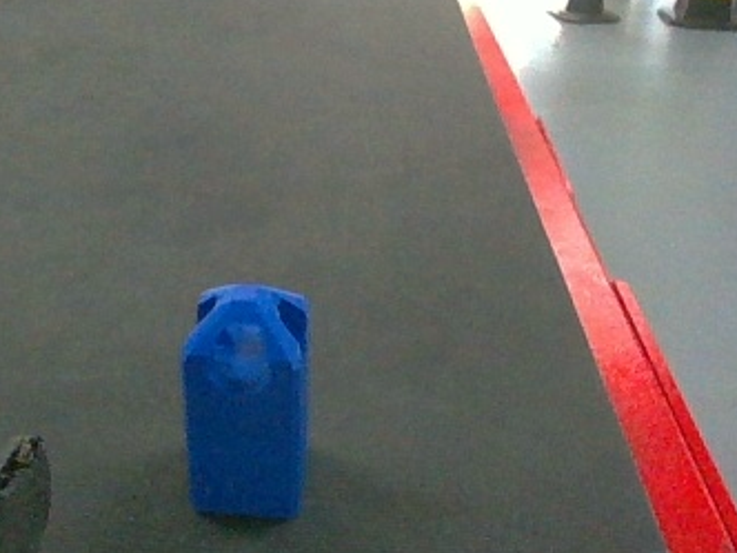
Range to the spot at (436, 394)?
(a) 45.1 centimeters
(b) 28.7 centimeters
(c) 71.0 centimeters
(a)
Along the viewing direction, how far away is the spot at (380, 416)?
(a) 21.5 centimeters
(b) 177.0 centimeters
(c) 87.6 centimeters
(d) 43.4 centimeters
(d)
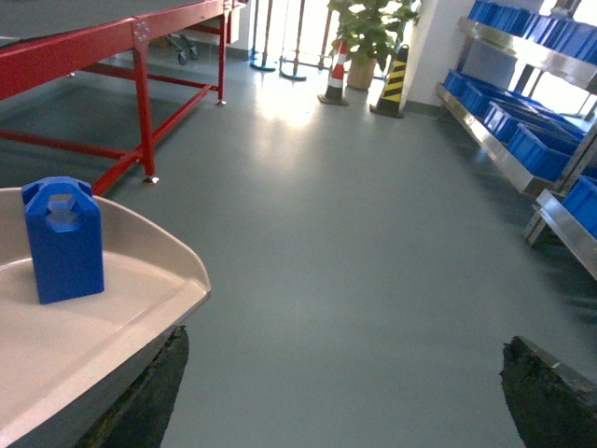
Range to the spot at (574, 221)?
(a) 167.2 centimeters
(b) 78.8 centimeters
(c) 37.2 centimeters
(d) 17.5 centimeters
(a)
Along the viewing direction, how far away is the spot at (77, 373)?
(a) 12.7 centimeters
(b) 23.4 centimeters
(b)
